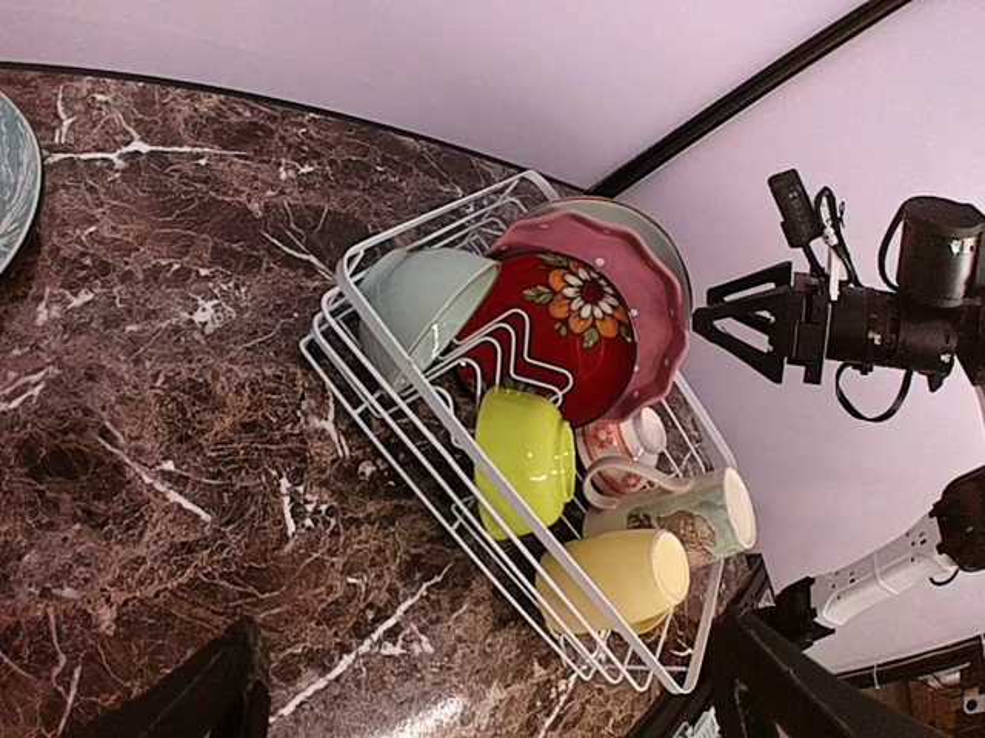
Is the gripper more to the left than the plate at pixel (582, 334) is?
Answer: Yes.
Determine the axial distance between the fingertips and the plate at pixel (582, 334). Roughly is fine. Tell me briefly.
Answer: 14 inches along the approach axis.
